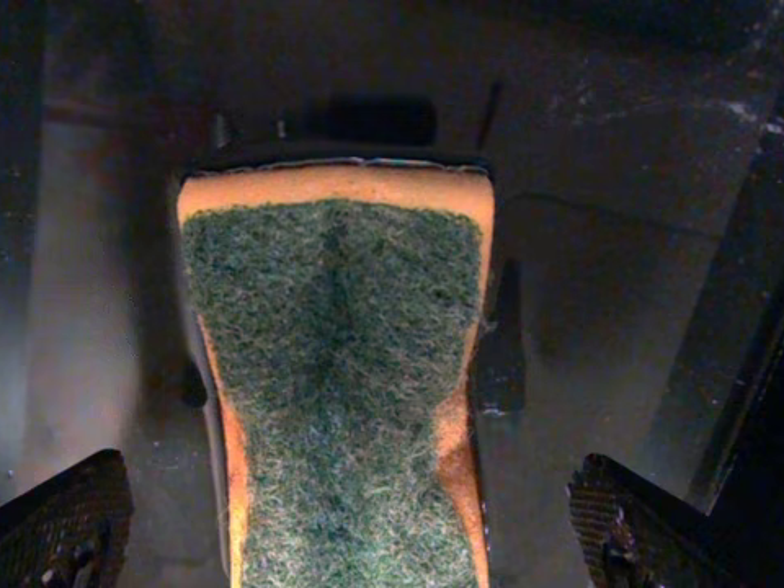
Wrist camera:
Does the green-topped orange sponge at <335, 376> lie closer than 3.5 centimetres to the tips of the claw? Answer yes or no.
yes

